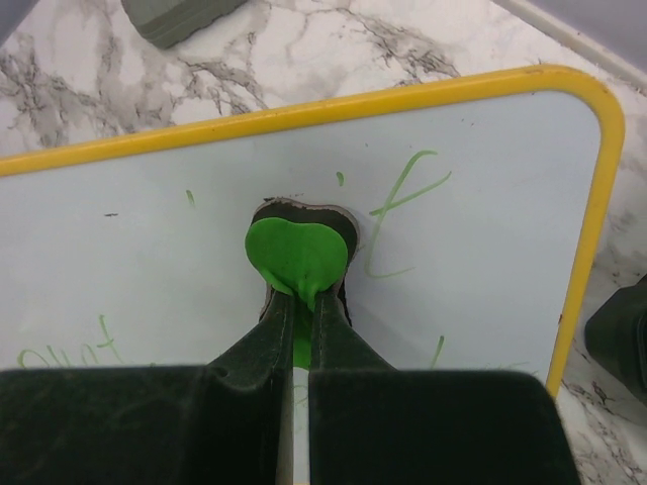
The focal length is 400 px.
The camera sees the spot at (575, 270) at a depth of 5.7 inches.
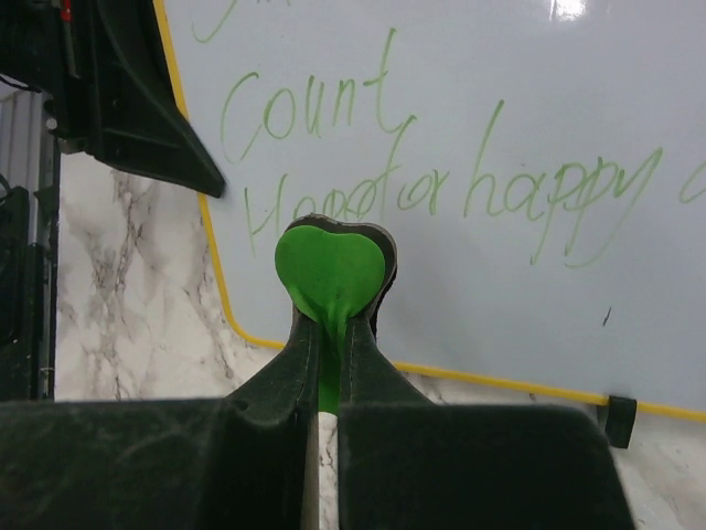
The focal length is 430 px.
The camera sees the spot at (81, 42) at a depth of 9.3 inches.
